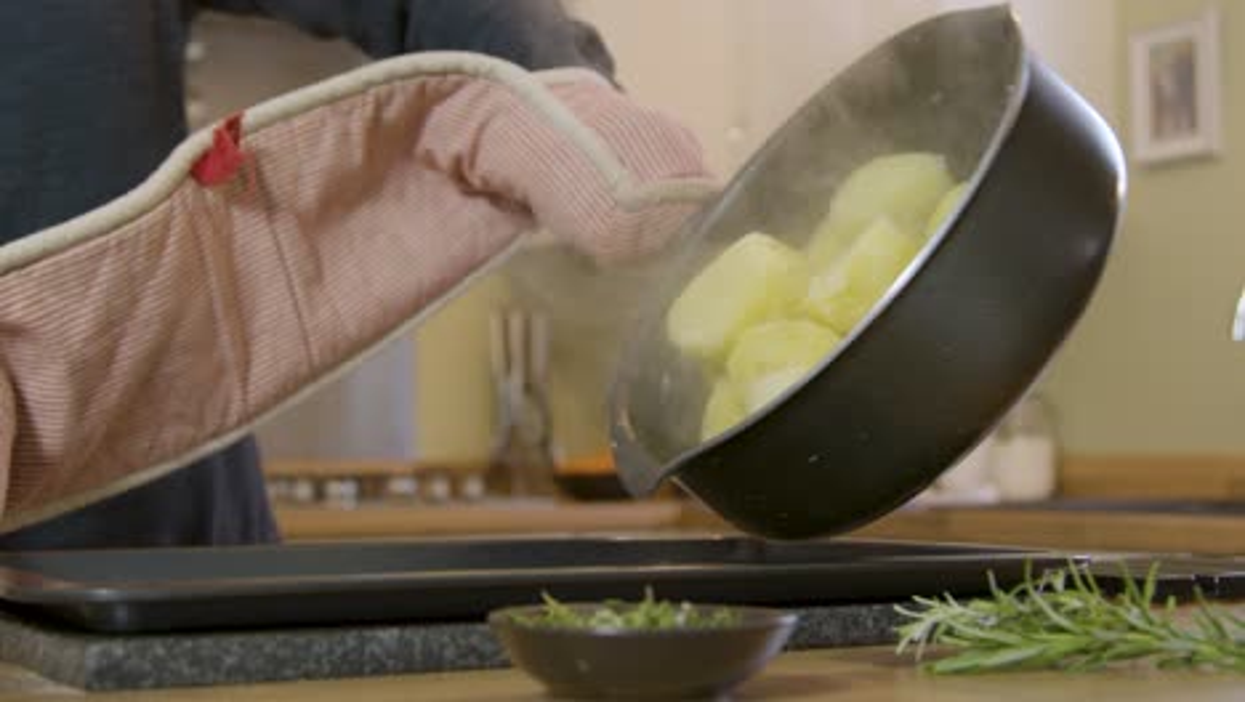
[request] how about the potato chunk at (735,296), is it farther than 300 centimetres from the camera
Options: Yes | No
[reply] No
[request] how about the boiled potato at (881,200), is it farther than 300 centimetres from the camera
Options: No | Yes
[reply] No
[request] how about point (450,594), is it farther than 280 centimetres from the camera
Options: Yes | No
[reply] No
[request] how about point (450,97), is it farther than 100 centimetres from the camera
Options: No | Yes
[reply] Yes
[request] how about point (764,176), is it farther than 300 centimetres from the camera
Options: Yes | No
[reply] No
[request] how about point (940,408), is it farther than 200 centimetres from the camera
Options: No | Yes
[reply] No
